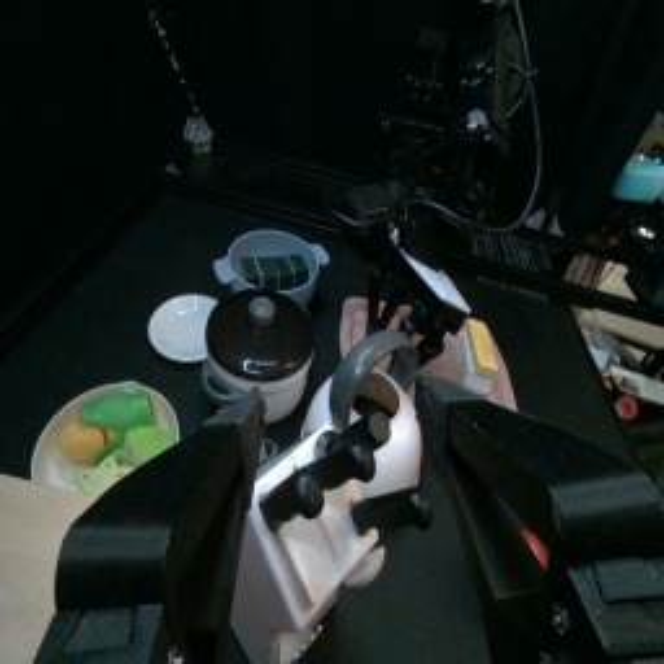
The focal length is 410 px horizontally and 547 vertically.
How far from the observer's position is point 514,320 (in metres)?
0.655

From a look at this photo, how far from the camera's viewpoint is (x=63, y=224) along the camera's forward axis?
20.24 inches

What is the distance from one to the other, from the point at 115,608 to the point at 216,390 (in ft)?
1.048

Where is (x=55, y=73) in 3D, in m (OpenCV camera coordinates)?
(-0.330, -0.233, 0.478)

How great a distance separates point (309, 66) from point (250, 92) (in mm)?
136

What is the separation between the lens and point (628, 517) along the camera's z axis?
2.83 inches

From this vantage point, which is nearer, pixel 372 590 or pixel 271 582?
pixel 271 582

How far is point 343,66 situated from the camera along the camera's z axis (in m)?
0.836

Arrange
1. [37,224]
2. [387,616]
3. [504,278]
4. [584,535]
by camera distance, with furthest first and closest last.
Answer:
1. [504,278]
2. [37,224]
3. [387,616]
4. [584,535]

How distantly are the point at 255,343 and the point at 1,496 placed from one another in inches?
7.95

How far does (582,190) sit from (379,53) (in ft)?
1.588

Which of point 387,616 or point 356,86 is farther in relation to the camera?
point 356,86

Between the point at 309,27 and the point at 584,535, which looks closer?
the point at 584,535

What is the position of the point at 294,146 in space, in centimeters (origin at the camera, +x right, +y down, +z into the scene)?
(-8.8, -31.9, 91.6)

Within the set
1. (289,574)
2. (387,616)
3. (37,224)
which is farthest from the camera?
(37,224)

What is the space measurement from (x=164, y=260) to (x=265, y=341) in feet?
0.833

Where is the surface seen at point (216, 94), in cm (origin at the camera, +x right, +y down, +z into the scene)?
(-25.2, -39.0, 87.4)

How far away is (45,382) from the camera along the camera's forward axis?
405 millimetres

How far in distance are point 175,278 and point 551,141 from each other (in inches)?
30.59

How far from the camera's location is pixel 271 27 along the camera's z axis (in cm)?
81.1

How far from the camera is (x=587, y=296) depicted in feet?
2.349

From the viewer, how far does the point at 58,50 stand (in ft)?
1.574

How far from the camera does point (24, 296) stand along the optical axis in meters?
0.456
